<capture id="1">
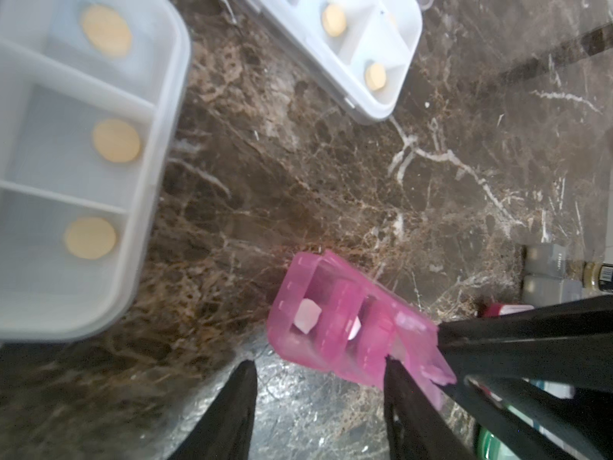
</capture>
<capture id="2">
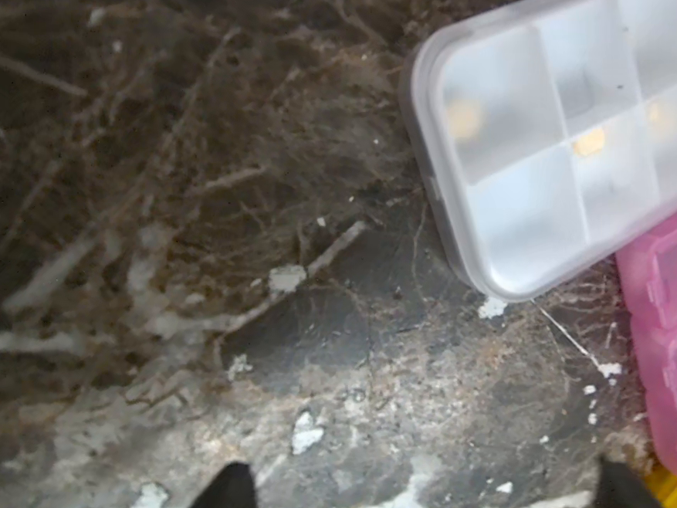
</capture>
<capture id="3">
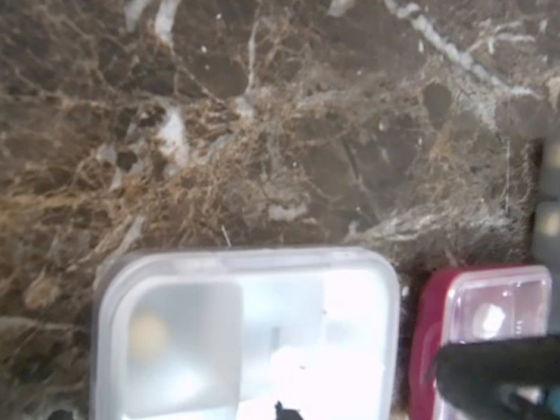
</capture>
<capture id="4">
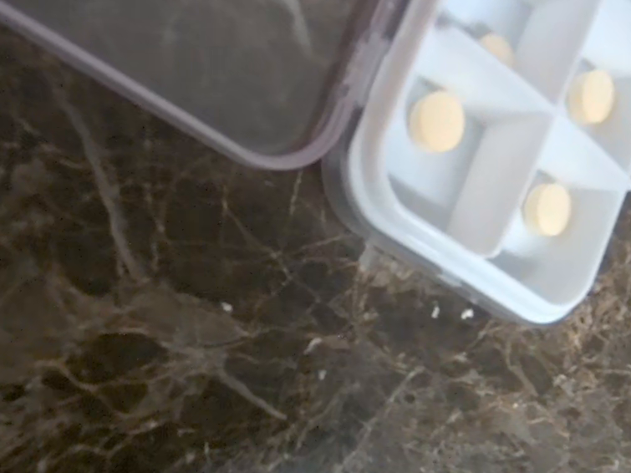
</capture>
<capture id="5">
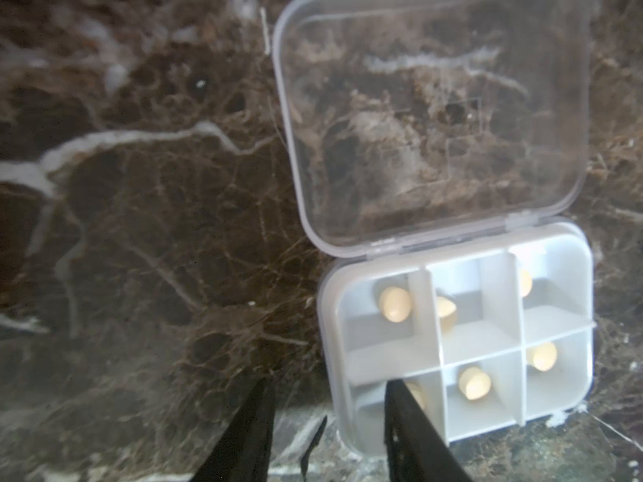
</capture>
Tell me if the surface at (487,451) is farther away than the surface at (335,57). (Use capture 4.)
Yes
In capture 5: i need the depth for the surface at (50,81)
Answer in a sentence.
The camera is 0.082 meters from the surface at (50,81).
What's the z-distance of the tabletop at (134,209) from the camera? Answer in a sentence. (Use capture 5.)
I'd say 0.089 meters.
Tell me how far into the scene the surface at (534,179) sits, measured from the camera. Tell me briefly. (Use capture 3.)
Around 0.231 meters.
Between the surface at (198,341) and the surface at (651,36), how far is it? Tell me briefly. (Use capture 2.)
Estimated: 0.145 meters.
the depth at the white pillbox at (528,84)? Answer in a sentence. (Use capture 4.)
That's 0.109 meters.
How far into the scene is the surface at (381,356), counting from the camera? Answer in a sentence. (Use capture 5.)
That's 0.092 meters.
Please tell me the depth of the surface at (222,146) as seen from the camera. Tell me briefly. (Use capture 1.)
Roughly 0.101 meters.
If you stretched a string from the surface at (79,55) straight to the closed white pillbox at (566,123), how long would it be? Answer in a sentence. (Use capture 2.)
My estimate is 0.115 meters.
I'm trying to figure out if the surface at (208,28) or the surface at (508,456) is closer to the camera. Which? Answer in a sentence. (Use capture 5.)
I'd say the surface at (208,28).
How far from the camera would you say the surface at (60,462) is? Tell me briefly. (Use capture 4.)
0.094 meters, roughly.
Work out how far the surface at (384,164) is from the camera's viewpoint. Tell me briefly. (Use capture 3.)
0.165 meters.
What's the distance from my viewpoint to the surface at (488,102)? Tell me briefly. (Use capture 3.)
Approximately 0.200 meters.
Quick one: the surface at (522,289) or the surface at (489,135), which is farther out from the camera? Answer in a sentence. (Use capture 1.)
The surface at (522,289) is the farther one.
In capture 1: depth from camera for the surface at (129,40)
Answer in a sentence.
I'd say 0.079 meters.
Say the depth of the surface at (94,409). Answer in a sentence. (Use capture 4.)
It's roughly 0.097 meters from the lens.
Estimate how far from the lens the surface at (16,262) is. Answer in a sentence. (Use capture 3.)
I'd say 0.087 meters.
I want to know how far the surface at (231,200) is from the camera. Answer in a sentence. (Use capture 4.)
I'd estimate 0.106 meters.
